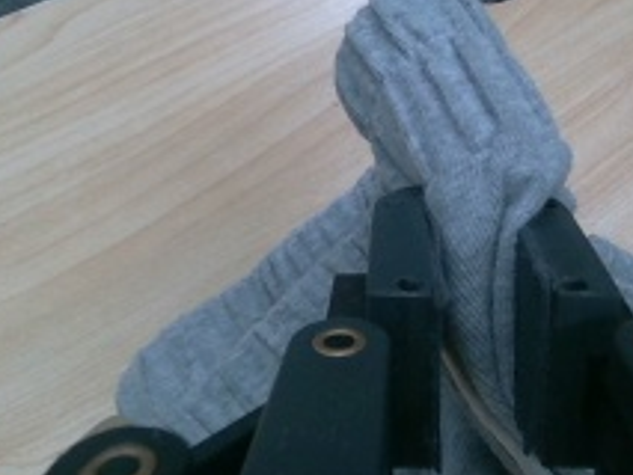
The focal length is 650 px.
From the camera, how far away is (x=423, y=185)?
122mm

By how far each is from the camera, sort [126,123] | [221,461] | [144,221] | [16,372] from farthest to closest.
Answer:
[126,123], [144,221], [16,372], [221,461]

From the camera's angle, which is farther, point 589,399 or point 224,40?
point 224,40

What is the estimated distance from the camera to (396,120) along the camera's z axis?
129mm

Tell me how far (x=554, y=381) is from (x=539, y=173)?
0.044m

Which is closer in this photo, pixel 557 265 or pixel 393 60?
pixel 557 265

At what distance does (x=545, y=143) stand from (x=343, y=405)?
0.073m

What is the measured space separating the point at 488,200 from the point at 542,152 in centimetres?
1.5

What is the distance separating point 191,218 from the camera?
0.228 metres

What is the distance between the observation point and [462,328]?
0.340 ft

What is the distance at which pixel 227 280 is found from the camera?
0.711ft

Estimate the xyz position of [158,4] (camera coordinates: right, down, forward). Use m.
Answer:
(-0.066, -0.099, 0.279)

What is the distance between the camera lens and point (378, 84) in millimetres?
135

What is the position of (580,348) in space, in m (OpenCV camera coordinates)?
(0.032, 0.014, 0.076)

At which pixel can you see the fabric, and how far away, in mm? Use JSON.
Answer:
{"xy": [468, 129], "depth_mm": 119}

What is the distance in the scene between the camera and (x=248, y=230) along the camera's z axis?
0.737 ft

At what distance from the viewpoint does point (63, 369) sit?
0.207 m

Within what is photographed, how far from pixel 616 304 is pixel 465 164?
0.047 meters
